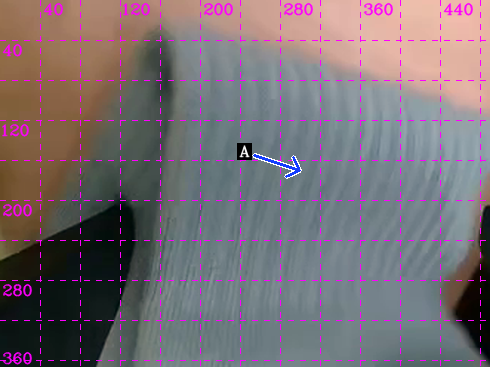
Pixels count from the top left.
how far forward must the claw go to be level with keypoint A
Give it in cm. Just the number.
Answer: 1
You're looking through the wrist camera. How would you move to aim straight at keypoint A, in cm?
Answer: 0 left; 1 up
